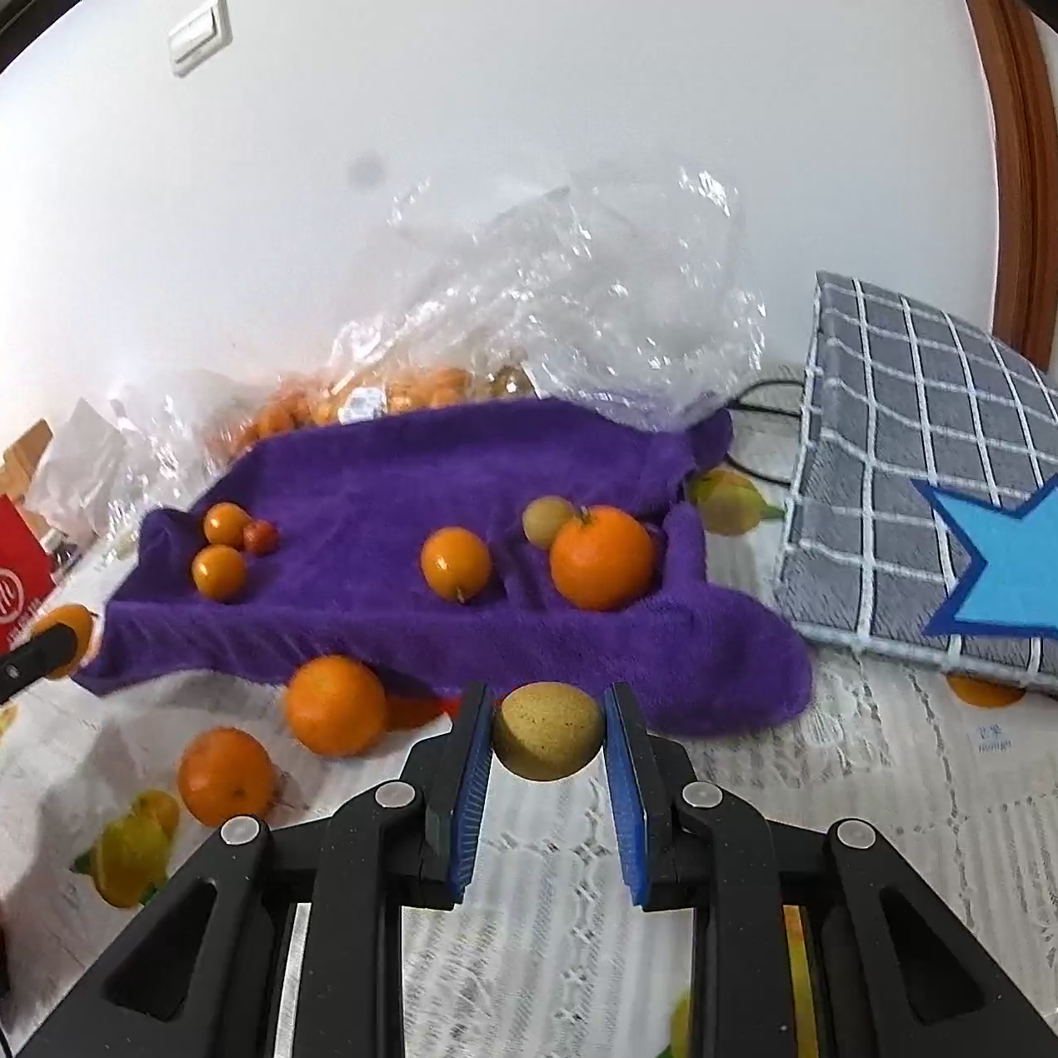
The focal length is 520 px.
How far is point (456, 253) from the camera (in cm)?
40.2
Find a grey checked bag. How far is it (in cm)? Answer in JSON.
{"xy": [910, 396], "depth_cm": 24.5}
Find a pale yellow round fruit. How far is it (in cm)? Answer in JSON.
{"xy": [549, 727], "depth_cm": 10.6}
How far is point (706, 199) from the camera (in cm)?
21.8
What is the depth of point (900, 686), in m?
0.155
